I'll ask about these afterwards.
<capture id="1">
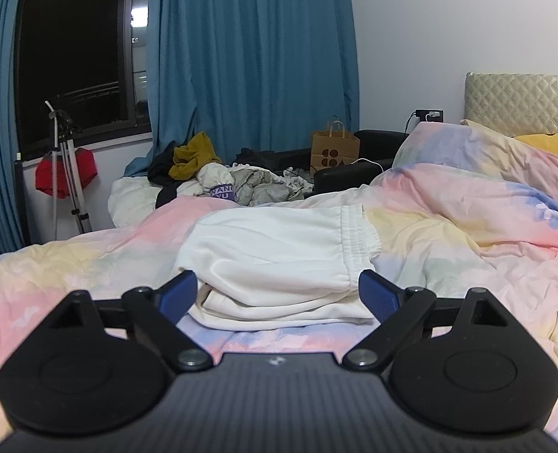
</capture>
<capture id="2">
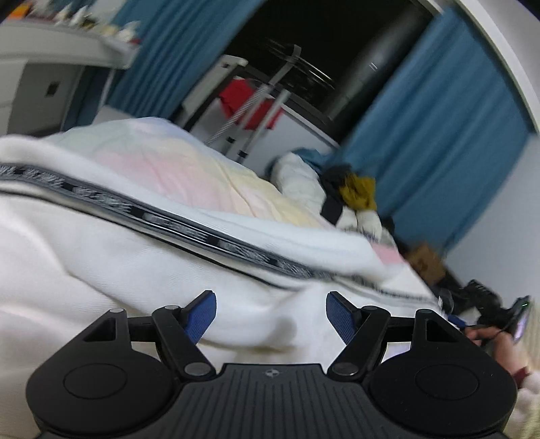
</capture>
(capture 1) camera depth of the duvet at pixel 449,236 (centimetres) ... 57.2
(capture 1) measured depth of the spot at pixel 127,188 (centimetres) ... 133.0
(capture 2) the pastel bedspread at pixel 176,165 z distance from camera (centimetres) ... 34.7
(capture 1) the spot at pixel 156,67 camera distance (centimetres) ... 137.1
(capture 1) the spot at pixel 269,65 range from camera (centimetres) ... 171.0
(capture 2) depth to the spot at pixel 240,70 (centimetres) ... 93.1
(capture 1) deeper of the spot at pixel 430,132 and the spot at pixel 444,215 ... spot at pixel 430,132
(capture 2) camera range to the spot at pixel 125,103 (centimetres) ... 130.8
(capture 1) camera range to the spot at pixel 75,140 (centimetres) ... 146.7
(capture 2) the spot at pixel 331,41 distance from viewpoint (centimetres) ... 135.3
